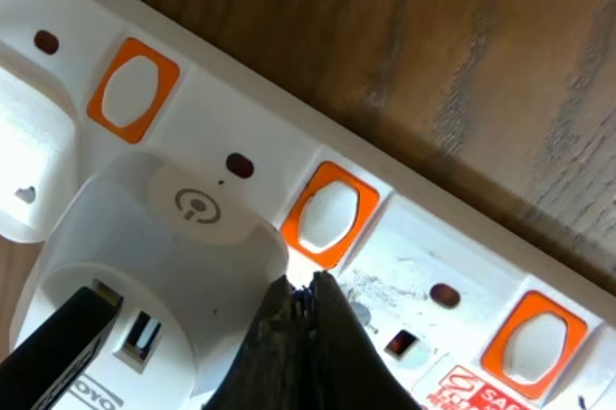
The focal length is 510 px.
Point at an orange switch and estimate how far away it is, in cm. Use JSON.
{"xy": [135, 89], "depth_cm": 12.0}
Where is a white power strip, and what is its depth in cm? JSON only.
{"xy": [76, 84], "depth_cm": 12.3}
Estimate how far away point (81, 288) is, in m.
0.09
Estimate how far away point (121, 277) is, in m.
0.09
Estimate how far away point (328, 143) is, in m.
0.12
